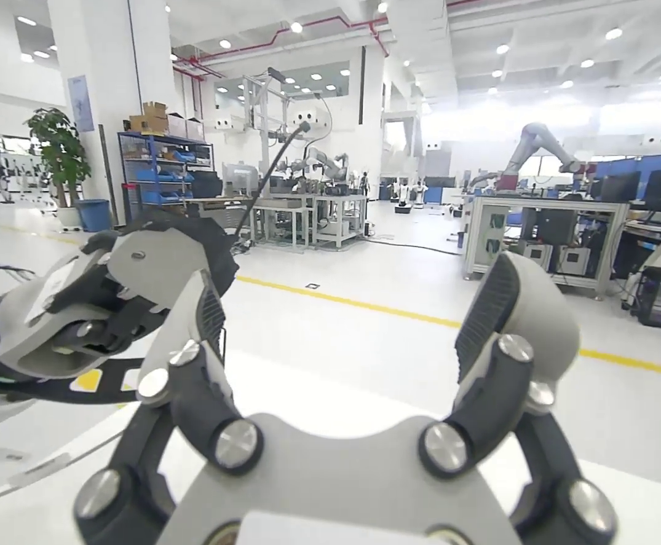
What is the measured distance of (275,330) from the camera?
202.2 cm

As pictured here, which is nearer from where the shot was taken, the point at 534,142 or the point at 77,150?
the point at 534,142

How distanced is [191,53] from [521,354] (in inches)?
317.84

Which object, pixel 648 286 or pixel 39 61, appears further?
pixel 39 61

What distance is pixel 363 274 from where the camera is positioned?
3157 mm

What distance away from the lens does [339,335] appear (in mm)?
1973

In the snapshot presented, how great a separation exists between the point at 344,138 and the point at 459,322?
526.1cm

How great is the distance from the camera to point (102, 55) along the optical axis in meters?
3.658

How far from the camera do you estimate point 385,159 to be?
20.237ft

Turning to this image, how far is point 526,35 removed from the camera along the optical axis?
445.7 centimetres

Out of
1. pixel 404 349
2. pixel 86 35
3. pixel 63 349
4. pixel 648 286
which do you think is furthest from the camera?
pixel 86 35

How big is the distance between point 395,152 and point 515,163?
12.093ft

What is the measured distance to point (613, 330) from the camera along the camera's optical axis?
200.8cm

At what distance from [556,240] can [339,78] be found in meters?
5.586

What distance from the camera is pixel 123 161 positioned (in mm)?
4141

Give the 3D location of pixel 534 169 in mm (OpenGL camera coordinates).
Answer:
(2553, 1293, -3208)

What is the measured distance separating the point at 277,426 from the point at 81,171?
585.3 centimetres

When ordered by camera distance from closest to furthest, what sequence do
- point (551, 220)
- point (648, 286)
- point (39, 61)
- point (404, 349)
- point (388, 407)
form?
point (388, 407)
point (404, 349)
point (648, 286)
point (551, 220)
point (39, 61)

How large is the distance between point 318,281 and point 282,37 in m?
5.636

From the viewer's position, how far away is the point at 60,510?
1.058 ft

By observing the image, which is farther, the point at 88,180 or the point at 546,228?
the point at 88,180

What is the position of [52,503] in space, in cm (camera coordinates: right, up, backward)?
(-29.8, -24.7, -32.8)

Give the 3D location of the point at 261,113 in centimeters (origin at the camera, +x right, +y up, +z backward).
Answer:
(-103.1, 237.9, -394.4)
